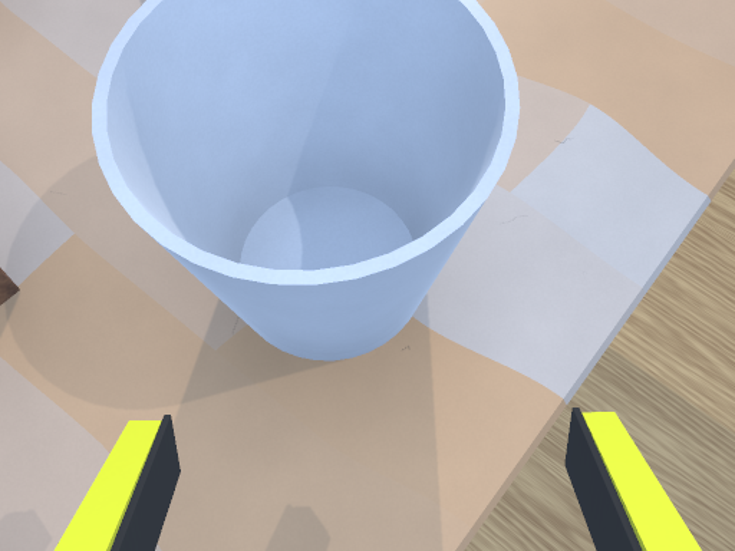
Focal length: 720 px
distance the spot at 177,376 to the cup at 307,152 - 8.0 cm
camera depth of the cup at 307,152 - 22.5 cm
viewer distance to the spot at 177,376 - 21.8 cm
the spot at 121,25 depth - 27.5 cm
spatial distance the spot at 121,25 to the spot at 560,339 - 20.0 cm
farther one between the spot at 560,339 and the spot at 722,261 - the spot at 722,261
the spot at 372,26 depth from viewpoint - 18.3 cm
camera-nearest of the spot at 464,168 and the spot at 707,350 - the spot at 464,168
